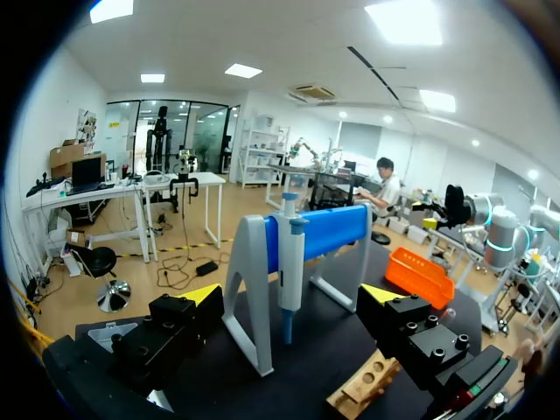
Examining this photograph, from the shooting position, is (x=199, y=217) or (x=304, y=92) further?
(x=304, y=92)

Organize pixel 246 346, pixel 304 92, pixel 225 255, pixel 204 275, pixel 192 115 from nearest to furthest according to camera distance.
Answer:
pixel 246 346 < pixel 204 275 < pixel 225 255 < pixel 304 92 < pixel 192 115

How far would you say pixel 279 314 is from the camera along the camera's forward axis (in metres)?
0.393

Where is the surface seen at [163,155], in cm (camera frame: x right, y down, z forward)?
(-192.5, -97.4, 224.0)

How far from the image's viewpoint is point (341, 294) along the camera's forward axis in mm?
468

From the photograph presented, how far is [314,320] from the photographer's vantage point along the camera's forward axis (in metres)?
0.390

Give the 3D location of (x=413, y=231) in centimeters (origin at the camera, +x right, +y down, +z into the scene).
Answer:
(245.6, 24.6, 309.2)

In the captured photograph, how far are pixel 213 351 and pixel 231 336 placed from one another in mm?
53

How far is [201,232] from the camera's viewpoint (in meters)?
2.128

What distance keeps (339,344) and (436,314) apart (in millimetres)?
383

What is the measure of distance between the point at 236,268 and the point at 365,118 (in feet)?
18.459

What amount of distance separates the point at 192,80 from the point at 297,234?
483.3cm

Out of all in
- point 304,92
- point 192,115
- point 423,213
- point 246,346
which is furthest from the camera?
point 192,115

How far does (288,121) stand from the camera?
4.756 metres

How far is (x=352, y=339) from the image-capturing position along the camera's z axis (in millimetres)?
345

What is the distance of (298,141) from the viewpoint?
8.856 ft

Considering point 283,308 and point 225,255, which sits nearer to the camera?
point 283,308

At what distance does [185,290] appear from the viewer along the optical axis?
4.057 feet

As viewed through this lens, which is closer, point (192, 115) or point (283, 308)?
point (283, 308)

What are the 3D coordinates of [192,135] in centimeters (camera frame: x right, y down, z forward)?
(-280.8, -244.6, 449.8)

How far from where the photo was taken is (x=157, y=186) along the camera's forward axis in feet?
3.932

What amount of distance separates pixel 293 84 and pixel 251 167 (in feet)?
7.427

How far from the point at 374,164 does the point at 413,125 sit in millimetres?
1908
